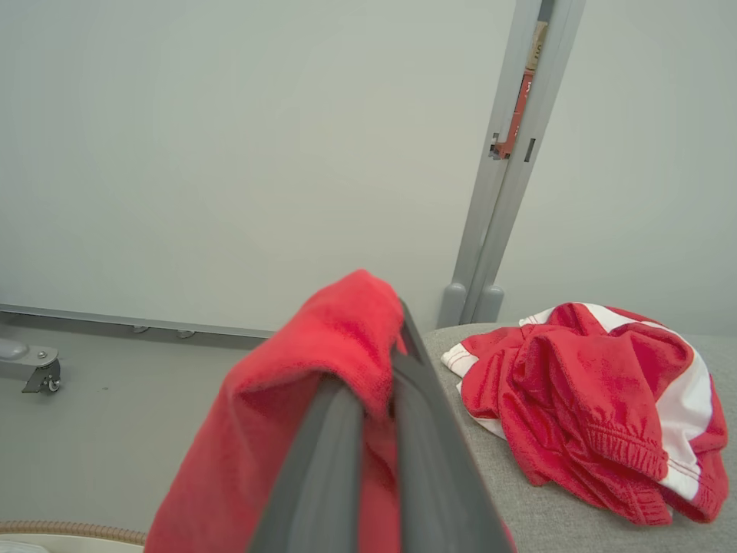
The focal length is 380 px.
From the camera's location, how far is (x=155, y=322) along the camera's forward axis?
774 mm

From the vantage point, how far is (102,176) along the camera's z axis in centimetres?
60.8

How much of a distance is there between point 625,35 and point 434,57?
24.9 centimetres

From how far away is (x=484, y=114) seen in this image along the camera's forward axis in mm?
545

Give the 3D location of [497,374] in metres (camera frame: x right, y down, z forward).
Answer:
(0.108, 0.083, 0.317)

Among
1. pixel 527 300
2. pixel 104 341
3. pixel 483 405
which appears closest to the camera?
pixel 483 405

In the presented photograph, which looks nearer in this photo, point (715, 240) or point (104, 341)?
point (715, 240)

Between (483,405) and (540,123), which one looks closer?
(483,405)

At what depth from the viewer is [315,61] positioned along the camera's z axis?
1.685ft

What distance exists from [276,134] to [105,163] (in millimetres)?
291

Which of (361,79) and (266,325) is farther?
(266,325)

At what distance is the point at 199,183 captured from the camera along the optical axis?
0.610 metres

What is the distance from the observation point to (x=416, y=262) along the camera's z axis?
0.676 metres

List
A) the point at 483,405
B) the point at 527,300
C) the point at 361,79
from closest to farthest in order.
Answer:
1. the point at 483,405
2. the point at 361,79
3. the point at 527,300

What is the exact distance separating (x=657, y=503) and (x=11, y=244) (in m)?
0.986

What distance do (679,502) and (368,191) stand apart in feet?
1.680

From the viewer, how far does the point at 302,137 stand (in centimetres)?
56.8

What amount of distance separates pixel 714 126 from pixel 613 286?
28.9cm

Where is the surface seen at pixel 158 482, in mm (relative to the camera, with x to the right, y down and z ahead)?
(-327, 322, 574)

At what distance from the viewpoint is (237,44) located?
504 mm

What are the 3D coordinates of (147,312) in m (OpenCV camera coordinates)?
(-0.453, 0.075, 0.761)

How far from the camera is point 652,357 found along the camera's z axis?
26.8 cm

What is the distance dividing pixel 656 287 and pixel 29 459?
1.116 m
